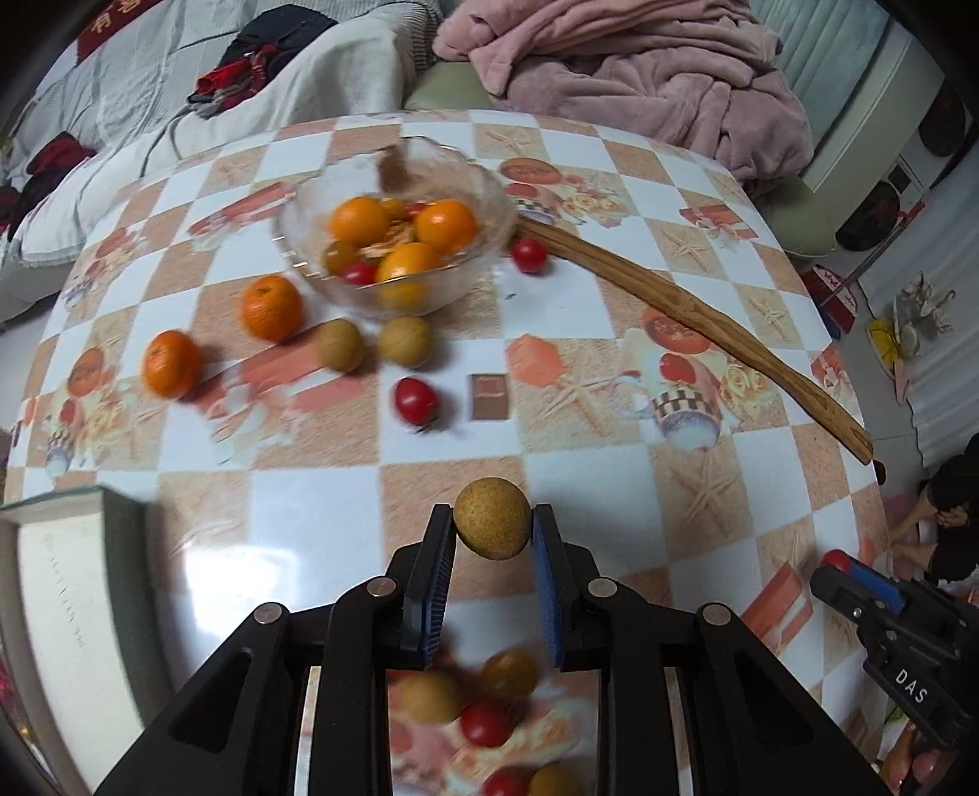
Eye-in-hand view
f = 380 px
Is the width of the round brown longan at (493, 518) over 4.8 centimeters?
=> No
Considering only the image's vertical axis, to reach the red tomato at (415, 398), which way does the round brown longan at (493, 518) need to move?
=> up
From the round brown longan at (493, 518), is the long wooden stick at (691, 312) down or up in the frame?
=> up
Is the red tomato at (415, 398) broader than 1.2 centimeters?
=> Yes
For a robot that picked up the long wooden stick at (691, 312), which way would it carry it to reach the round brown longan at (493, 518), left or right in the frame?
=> left
